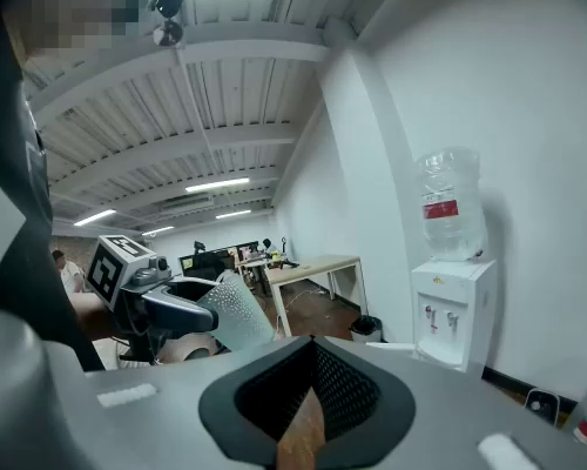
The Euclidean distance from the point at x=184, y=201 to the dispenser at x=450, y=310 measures 204.5 in.
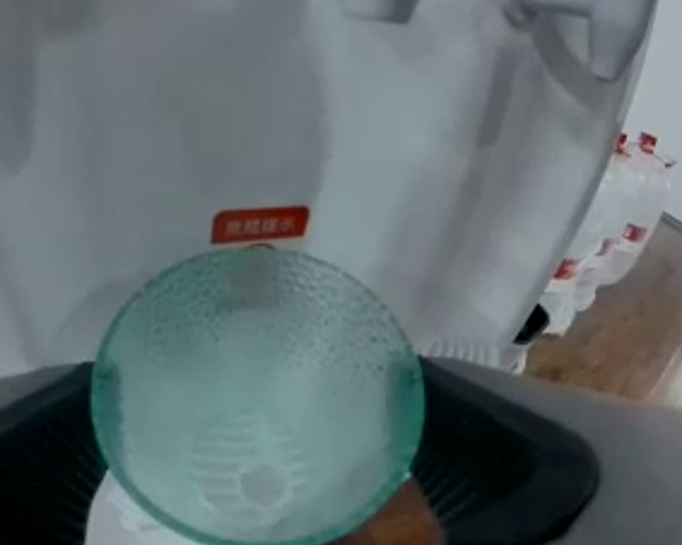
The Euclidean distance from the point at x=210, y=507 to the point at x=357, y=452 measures 1.7 in.
